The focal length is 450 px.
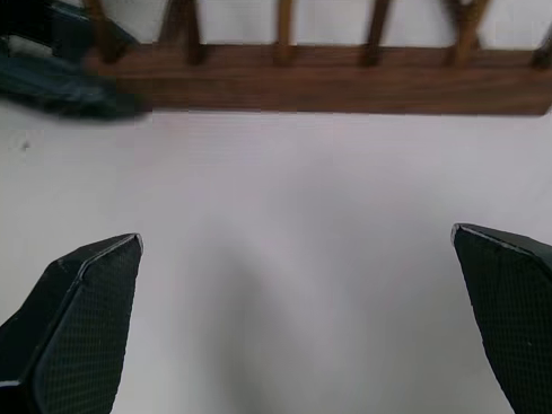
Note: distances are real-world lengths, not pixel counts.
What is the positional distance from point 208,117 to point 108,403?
138mm

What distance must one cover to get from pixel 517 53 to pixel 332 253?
0.397 feet

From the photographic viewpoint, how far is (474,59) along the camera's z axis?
0.191 m

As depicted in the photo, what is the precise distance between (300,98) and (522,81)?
3.55 inches

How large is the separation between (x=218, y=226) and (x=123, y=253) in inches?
2.95

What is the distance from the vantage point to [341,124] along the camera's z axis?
0.632 ft

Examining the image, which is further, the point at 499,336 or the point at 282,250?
the point at 282,250

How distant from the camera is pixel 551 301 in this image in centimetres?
7.1

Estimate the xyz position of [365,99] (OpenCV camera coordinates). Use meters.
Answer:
(0.038, -0.046, 0.195)

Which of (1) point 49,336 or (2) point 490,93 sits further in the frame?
(2) point 490,93

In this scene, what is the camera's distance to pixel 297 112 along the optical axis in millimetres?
199

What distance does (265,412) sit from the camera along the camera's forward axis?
0.129 meters

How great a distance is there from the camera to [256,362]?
0.136 metres

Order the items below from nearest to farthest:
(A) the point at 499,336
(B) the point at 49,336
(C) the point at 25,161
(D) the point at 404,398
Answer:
(B) the point at 49,336 < (A) the point at 499,336 < (D) the point at 404,398 < (C) the point at 25,161

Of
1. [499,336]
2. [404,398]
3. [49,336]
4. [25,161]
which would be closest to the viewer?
[49,336]

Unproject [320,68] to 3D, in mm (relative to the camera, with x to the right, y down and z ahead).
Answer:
(18, -58, 190)

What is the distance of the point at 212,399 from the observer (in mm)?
130

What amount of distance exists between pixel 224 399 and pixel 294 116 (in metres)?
0.118

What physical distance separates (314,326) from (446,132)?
103 mm

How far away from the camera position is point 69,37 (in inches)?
7.75

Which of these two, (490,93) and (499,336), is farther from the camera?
(490,93)

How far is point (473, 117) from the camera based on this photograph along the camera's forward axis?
19.5 centimetres

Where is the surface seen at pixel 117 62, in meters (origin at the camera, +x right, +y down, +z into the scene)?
(-0.068, -0.063, 0.191)
